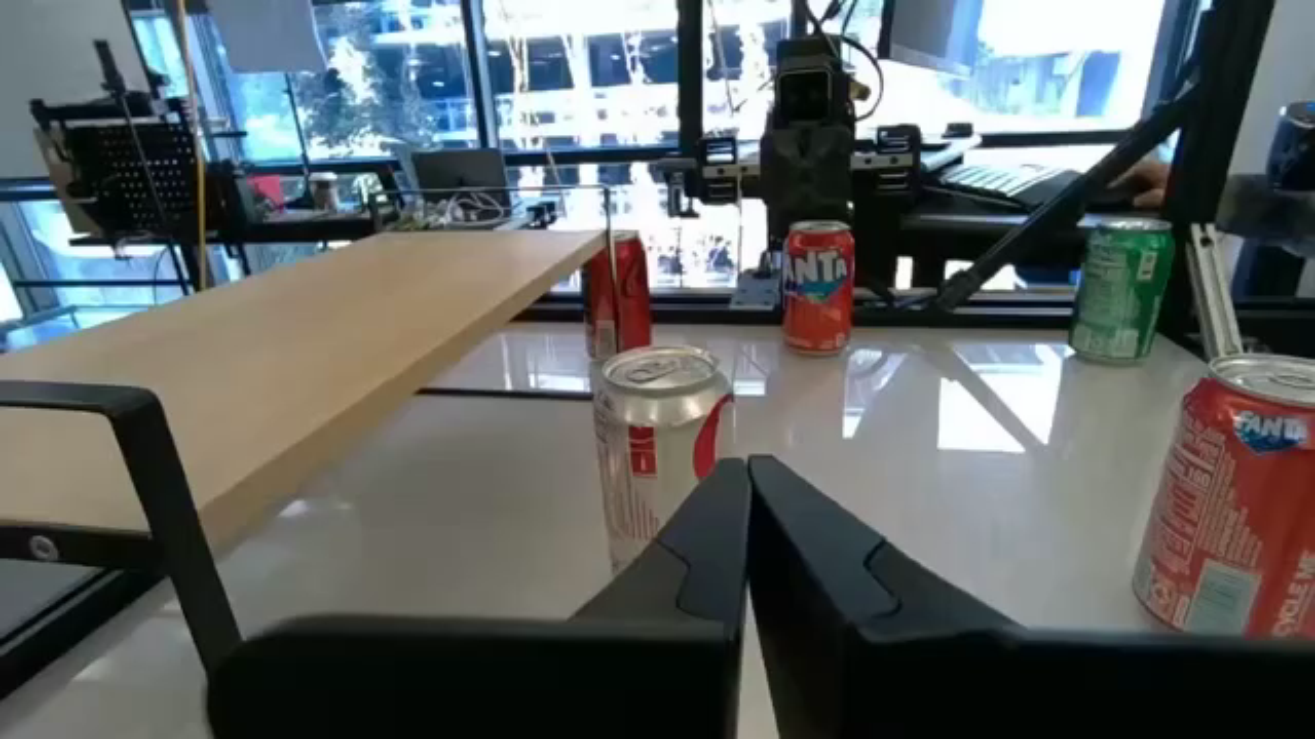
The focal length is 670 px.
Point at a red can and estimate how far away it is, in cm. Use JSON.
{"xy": [619, 319], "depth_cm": 55.3}
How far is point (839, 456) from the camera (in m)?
0.461
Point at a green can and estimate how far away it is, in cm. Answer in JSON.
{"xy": [1131, 245], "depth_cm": 55.1}
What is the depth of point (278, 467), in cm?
18.0
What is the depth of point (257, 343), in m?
0.277
